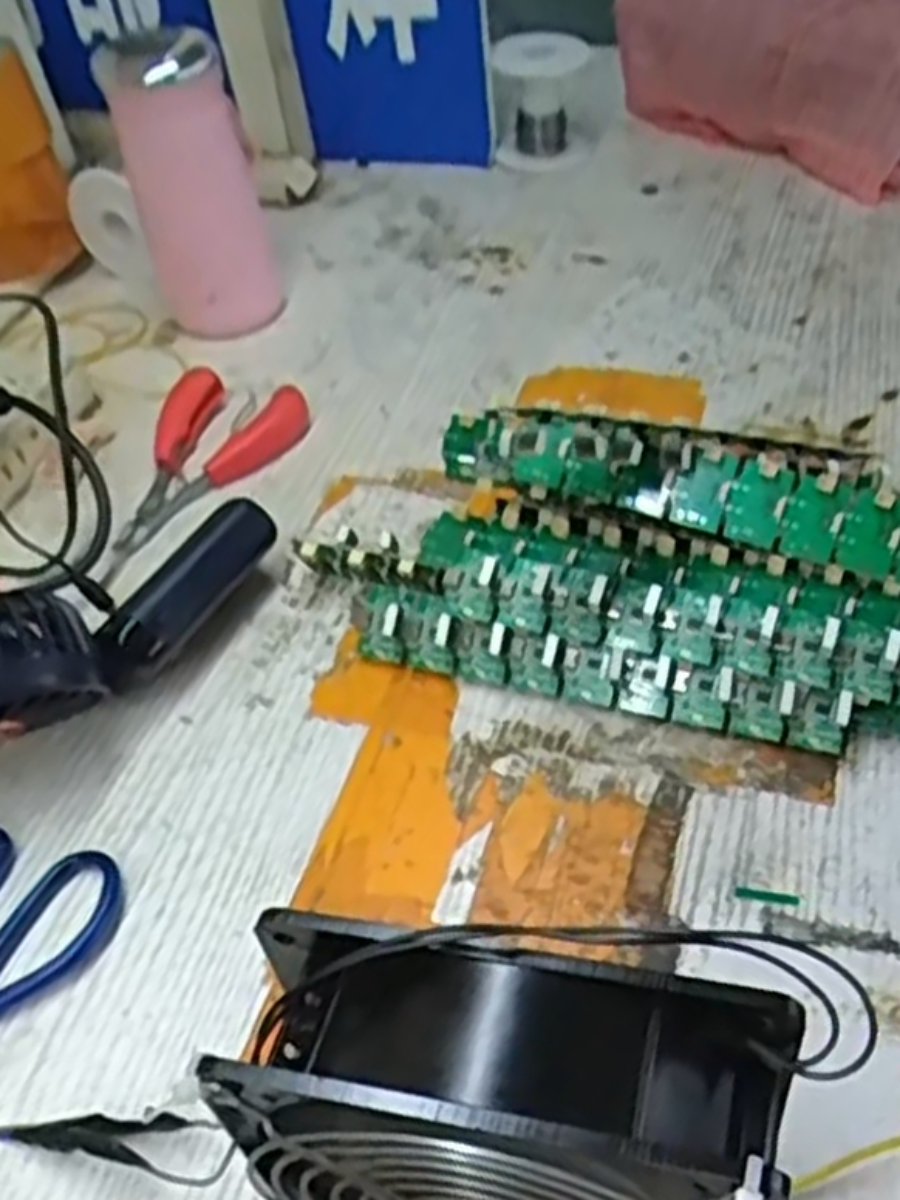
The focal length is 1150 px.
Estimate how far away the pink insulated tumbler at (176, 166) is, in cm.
62.3
